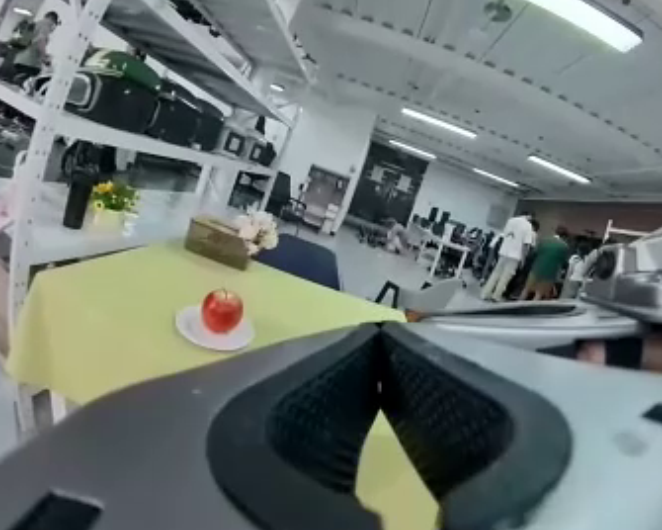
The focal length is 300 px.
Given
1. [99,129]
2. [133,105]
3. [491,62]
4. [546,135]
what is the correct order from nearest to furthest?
[99,129] < [133,105] < [491,62] < [546,135]

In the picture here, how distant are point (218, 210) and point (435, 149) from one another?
407.2 centimetres

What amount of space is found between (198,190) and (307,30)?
2.53 meters

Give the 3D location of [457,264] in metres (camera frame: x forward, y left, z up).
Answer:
(5.262, -2.298, -0.053)

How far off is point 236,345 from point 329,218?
4773mm

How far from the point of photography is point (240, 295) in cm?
78.8

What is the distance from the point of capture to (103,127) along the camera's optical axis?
2.370 feet

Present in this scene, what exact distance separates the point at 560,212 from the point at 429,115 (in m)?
3.17

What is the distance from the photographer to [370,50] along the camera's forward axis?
10.011 ft

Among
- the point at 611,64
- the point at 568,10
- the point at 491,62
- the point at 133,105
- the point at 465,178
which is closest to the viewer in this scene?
the point at 133,105

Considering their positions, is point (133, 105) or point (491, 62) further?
point (491, 62)

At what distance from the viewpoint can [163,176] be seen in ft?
14.11

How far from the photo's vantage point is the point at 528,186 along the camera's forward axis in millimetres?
4653

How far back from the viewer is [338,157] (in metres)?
4.93

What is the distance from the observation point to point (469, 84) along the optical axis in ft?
9.57

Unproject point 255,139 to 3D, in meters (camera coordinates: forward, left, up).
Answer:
(2.083, 0.584, 0.911)

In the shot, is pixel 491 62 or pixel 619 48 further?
pixel 491 62

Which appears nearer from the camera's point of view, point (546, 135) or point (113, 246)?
point (113, 246)

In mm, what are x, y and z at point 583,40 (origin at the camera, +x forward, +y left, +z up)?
(1391, -1991, 1639)

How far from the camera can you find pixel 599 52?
1.41 metres

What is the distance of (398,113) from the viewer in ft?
14.72

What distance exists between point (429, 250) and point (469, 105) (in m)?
2.72

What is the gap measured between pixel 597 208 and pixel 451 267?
275.5 centimetres
